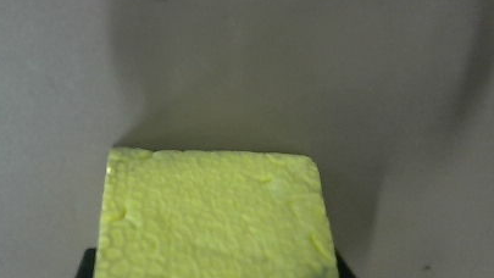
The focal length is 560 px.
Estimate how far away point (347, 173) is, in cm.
16.9
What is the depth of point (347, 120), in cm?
16.1
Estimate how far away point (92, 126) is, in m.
0.164
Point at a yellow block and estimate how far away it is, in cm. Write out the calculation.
Location: (212, 243)
Edges: (96, 252), (336, 252)
Size in pixels = 336 - 96 = 240 px
Actual size: about 5.5 cm
Distance from the camera = focal length * actual size / size in pixels = 560 * 5.5 / 240 = 12.8 cm
